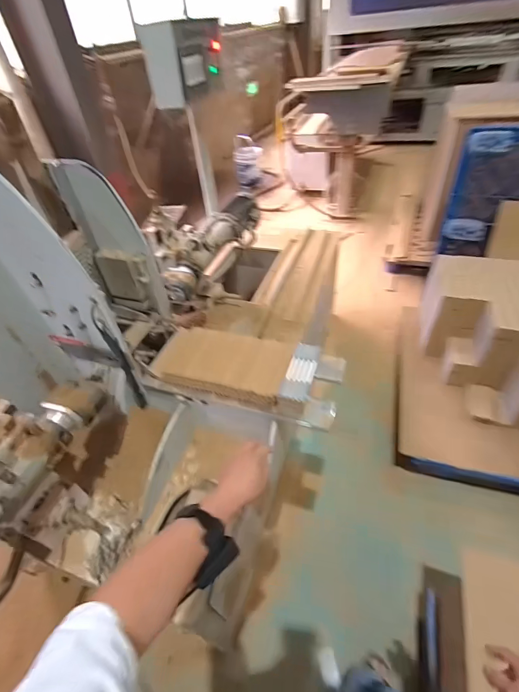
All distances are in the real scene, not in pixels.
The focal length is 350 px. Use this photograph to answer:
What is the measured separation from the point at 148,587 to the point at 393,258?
92.97 inches

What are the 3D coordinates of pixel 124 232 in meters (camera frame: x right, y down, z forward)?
(-0.328, -0.276, 0.841)

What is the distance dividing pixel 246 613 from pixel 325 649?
0.264 m

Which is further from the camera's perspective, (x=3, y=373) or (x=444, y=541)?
(x=444, y=541)

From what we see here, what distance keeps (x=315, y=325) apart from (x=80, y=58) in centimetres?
208.2

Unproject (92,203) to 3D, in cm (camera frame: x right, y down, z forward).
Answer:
(-38.8, -33.2, 80.6)

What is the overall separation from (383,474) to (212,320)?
2.886ft

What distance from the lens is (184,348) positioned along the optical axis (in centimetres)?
90.3

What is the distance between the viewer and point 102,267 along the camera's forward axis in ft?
2.892

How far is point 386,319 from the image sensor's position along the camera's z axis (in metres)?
2.067

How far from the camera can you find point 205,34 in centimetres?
140.9

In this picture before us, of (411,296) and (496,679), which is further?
(411,296)

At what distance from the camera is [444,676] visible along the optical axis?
34.93 inches

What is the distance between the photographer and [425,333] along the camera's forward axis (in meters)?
1.608

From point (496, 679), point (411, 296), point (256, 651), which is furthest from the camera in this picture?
point (411, 296)

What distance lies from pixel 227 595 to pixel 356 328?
1.508 metres

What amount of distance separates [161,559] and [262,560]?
1016 mm

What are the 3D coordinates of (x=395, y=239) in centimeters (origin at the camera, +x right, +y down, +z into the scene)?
(102.8, -80.6, 263.0)

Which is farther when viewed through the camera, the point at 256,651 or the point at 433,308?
the point at 433,308

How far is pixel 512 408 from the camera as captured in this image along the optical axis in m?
1.366

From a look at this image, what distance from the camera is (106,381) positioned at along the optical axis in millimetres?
893

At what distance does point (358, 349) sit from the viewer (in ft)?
6.398

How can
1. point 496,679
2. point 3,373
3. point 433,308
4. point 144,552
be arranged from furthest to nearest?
point 433,308 → point 3,373 → point 496,679 → point 144,552
